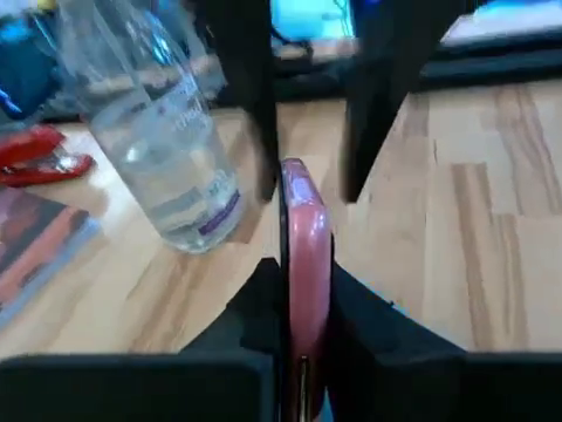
Distance of pixel (200, 307) from camera < 0.7m?
a: No
b: Yes
b
Farther one, pixel (83, 183) or pixel (461, 222)?
a: pixel (83, 183)
b: pixel (461, 222)
a
Which is at a greater distance from the camera, pixel (406, 137) or pixel (158, 388)?
a: pixel (158, 388)
b: pixel (406, 137)
b
